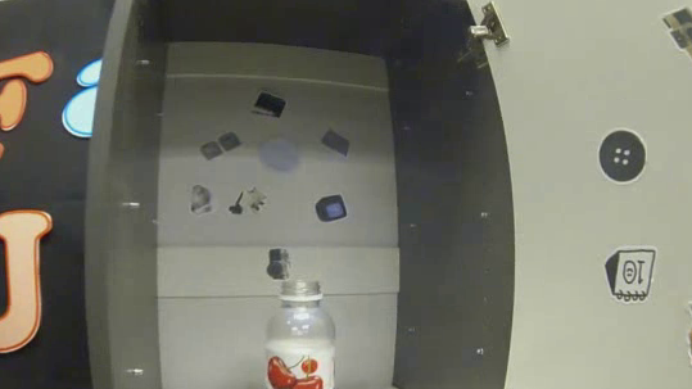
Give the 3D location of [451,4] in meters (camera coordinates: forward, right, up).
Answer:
(0.473, 0.147, 0.286)

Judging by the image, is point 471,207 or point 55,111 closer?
point 471,207

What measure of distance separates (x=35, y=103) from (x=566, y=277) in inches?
38.88

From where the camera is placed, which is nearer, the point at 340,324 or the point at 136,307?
the point at 136,307

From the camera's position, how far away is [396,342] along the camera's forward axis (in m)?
0.622

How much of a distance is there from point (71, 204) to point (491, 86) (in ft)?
2.412

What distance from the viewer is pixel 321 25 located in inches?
22.95

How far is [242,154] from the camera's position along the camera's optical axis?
62.1cm

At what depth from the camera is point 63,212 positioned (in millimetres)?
660

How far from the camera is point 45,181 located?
665mm

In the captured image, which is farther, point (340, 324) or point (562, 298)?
point (340, 324)

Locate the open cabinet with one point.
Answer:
[129,198]

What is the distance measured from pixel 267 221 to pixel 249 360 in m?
0.235

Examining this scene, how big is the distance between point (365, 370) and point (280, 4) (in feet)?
2.035

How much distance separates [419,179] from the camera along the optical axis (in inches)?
24.09

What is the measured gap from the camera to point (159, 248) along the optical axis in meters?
0.536

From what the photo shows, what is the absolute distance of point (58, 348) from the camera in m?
0.595

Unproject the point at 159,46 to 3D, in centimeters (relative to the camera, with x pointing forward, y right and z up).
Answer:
(48.6, -23.0, 23.8)
